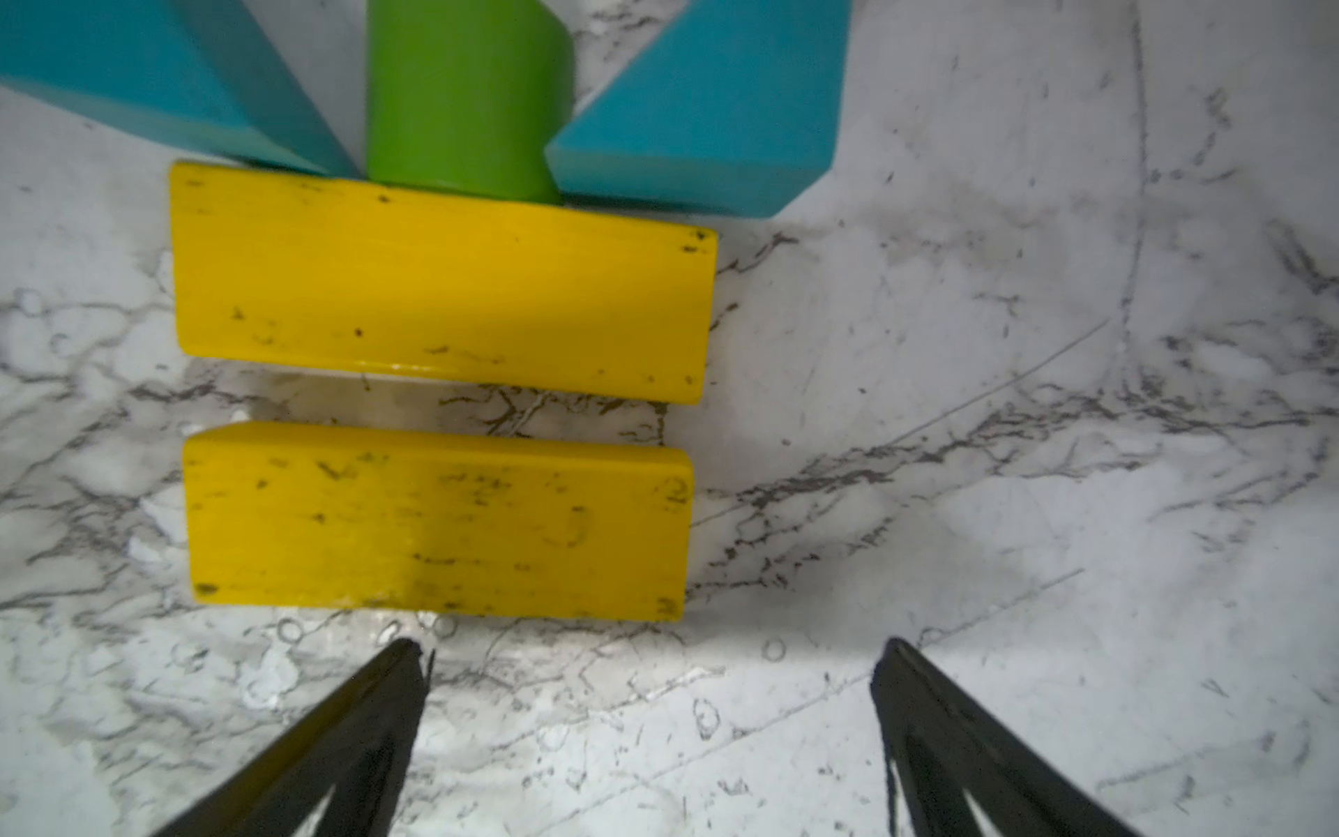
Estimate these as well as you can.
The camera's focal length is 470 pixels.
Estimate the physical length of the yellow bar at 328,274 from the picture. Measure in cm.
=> 8.8
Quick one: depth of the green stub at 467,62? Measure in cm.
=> 7.3
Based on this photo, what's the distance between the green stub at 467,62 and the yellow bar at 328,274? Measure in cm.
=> 3.9
